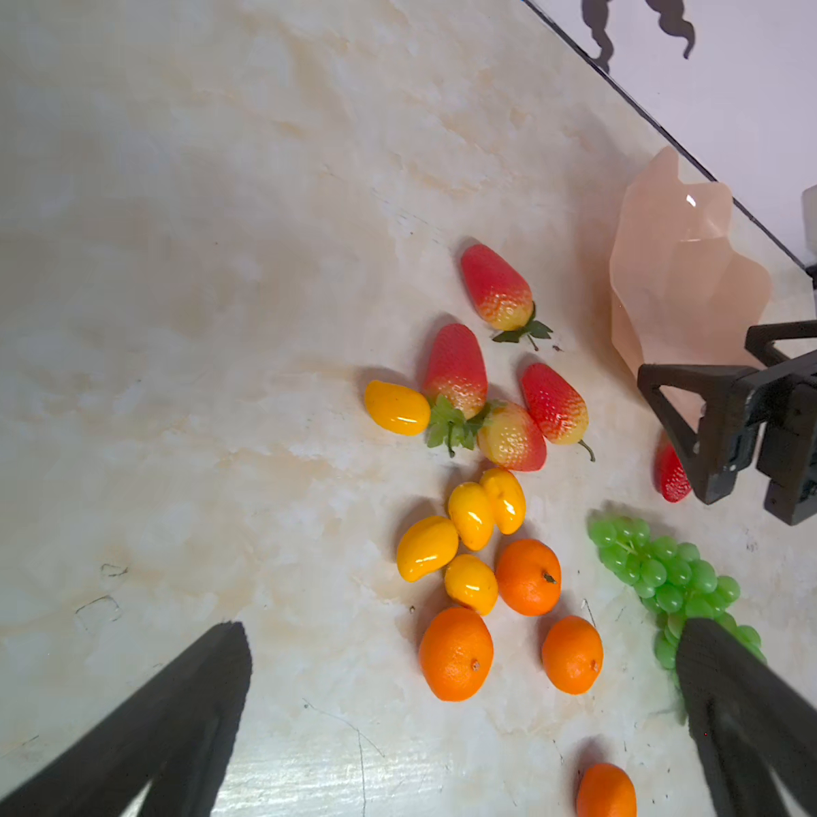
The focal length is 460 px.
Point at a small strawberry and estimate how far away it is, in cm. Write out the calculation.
Location: (495, 284)
Opposite edges: (478, 311), (528, 286)
Apparent size = √((528 - 478)² + (311 - 286)²) = 56 px
Real size ≈ 3.8 cm
Distance from the camera = focal length · real size / apparent size = 460 · 3.8 / 56 = 31.2 cm
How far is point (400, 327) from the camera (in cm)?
27.8
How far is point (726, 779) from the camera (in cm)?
7.9
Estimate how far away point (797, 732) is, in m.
0.06
